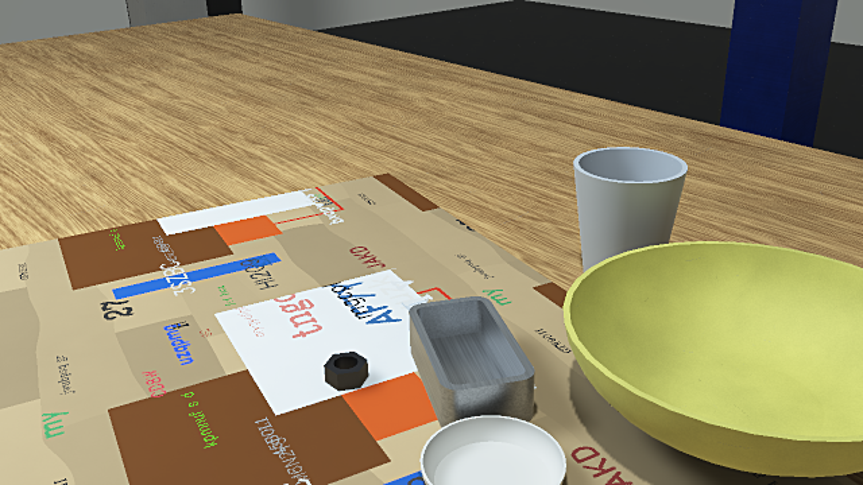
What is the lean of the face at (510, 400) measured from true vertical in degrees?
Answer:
around 0 degrees
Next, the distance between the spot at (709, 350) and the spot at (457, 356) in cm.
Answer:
around 13.1 cm
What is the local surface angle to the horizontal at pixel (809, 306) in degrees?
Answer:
around 50 degrees
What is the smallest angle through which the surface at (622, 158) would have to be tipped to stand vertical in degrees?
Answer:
around 8 degrees
